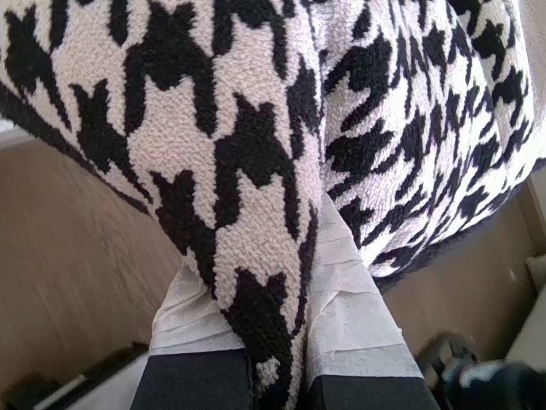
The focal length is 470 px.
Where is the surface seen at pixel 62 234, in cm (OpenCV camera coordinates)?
(-33.6, 4.7, 72.0)

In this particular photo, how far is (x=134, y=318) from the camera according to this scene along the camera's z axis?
0.776 metres

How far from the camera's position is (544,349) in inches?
59.83

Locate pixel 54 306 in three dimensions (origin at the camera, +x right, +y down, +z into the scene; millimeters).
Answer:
(-334, 154, 682)

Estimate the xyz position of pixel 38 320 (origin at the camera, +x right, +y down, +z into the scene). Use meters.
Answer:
(-0.349, 0.171, 0.661)

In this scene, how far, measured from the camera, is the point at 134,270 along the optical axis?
799 mm

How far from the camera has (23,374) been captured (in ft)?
2.061

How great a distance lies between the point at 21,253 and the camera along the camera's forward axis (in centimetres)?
66.6

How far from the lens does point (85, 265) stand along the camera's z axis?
735 mm

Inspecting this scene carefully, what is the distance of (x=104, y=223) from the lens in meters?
0.776

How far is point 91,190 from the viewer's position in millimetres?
774

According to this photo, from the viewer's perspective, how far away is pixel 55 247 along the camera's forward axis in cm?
70.6

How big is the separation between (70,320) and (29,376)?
0.097 meters
